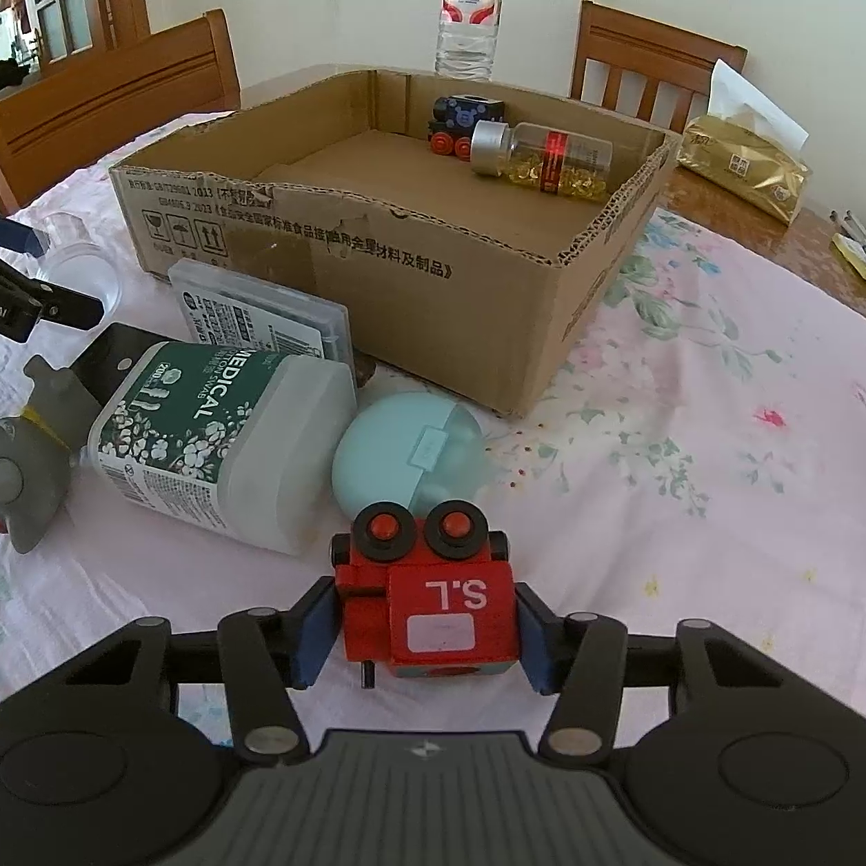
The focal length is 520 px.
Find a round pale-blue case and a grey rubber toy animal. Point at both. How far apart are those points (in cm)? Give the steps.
Round pale-blue case: at (408, 456), depth: about 17.0 cm
Grey rubber toy animal: at (22, 476), depth: about 15.3 cm
Gap across the image: about 14.9 cm
Depth gap = 17.0 - 15.3 = 1.7 cm
Total distance = sqrt(gap across the image^2 + depth gap^2) = sqrt(14.9^2 + 1.7^2) = 15.0 cm
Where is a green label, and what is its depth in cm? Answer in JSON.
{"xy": [222, 442], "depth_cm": 14.8}
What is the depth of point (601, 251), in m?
0.18
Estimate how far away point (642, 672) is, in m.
0.09
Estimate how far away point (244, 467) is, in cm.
14.3
